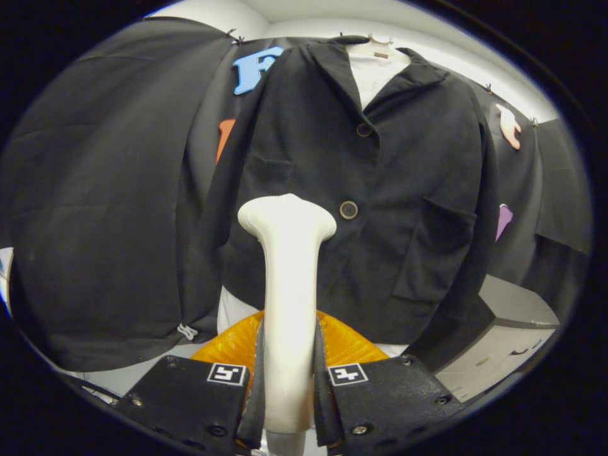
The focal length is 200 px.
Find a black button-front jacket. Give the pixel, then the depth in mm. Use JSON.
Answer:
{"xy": [389, 190], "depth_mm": 241}

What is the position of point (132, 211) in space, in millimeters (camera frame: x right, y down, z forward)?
(-628, -72, 547)

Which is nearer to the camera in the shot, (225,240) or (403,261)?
(403,261)

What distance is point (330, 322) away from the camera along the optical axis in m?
0.120

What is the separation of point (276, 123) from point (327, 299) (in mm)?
304

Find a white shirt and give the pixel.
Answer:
(373, 76)

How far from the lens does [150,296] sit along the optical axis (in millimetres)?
725

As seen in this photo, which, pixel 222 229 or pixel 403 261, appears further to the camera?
pixel 222 229

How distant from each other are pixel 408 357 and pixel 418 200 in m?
0.221

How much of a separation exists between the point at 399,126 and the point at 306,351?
0.314 meters

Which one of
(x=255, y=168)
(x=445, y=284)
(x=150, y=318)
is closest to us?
(x=445, y=284)

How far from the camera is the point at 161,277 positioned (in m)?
0.752

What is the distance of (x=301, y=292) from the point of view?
12.1 centimetres

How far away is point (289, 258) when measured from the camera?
133mm

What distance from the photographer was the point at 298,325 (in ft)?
0.348

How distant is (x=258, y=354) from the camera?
8.3 cm

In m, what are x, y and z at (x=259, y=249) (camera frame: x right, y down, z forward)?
(-0.063, 0.034, 0.281)

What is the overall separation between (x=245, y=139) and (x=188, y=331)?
133.7 centimetres

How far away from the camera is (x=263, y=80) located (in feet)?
0.941

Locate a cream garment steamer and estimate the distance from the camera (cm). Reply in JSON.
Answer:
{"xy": [288, 278], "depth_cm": 12.5}
